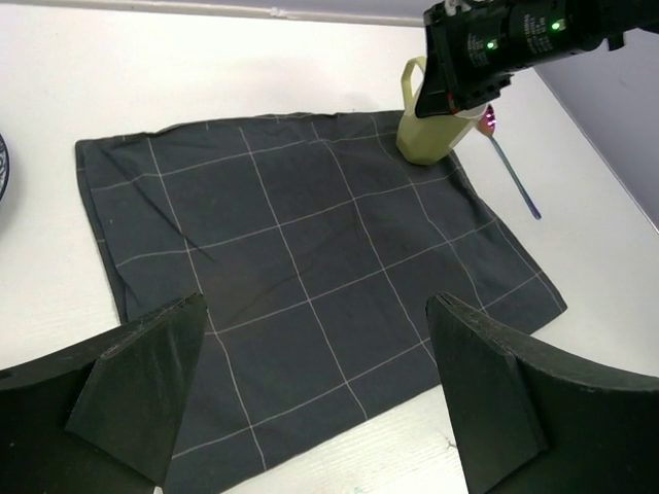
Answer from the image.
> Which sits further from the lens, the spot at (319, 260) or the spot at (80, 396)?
the spot at (319, 260)
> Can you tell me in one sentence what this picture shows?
A dark cloth with a pale grid pattern lies on a white surface, with a yellow-green mug, a shiny multicoloured spoon and a black robot gripper near its top right corner, and two dark gripper fingers in the foreground.
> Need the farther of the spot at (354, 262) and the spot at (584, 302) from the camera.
the spot at (584, 302)
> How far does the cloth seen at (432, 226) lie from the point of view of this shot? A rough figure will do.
50 centimeters
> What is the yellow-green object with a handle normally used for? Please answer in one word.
Drinking
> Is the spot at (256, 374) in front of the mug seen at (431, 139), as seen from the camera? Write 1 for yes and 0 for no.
1
